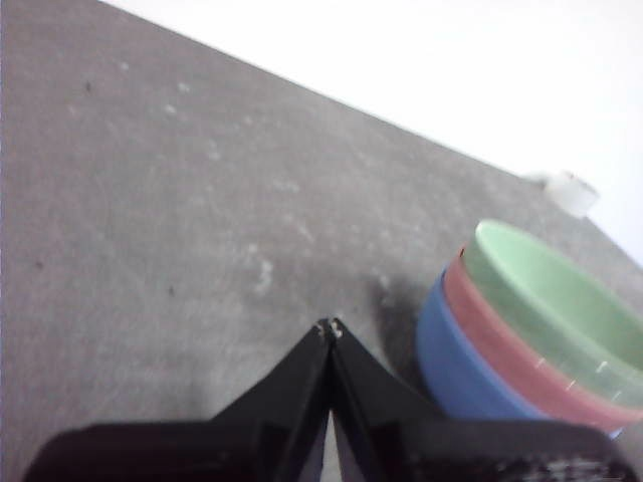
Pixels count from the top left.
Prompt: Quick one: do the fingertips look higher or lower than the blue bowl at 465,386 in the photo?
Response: Higher

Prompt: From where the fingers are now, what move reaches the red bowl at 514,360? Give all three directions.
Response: Right: 0.103 metres / down: 0.079 metres / forward: 0.099 metres

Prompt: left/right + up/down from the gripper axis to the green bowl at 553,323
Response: Right: 0.116 metres / down: 0.052 metres

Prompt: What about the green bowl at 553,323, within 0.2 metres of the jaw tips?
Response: Yes

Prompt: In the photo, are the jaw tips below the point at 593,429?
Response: No

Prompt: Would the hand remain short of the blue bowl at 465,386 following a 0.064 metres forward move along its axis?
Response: Yes

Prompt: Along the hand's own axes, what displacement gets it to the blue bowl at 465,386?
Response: Right: 0.084 metres / down: 0.110 metres / forward: 0.117 metres

